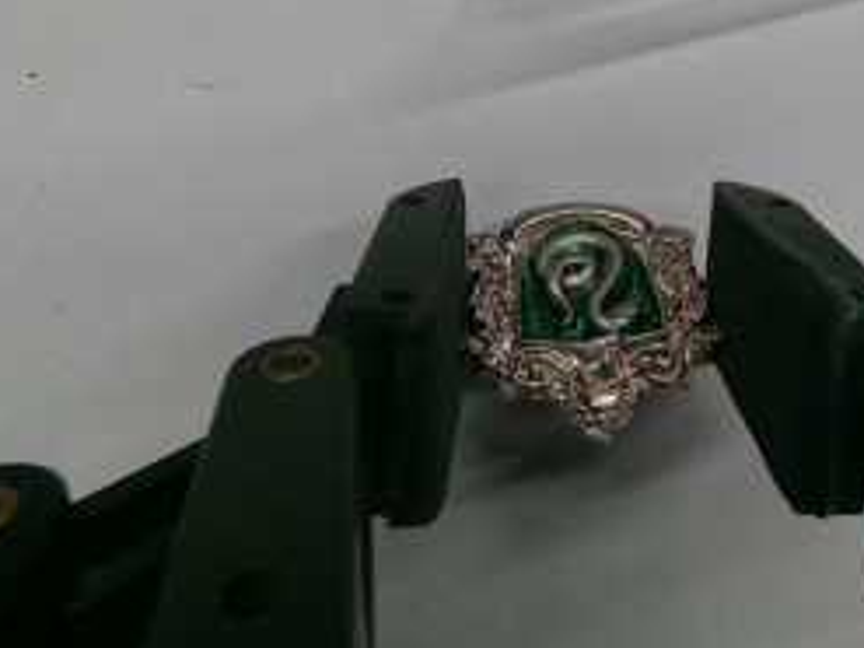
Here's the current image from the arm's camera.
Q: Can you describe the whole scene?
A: A dark gripper reaches in over a plain whitish surface, with a jaw on each side of an ornate silver-coloured crest. The crest has a green centre with a raised snake on it and scrollwork around its edge.
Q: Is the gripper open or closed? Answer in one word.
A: Open
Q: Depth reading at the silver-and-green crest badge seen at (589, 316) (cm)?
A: 9.3 cm.
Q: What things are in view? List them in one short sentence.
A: An ornate silver and green snake crest, a dark gripper and a whitish surface are in view.
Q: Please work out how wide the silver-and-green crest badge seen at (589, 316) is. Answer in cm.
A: 2.9 cm.
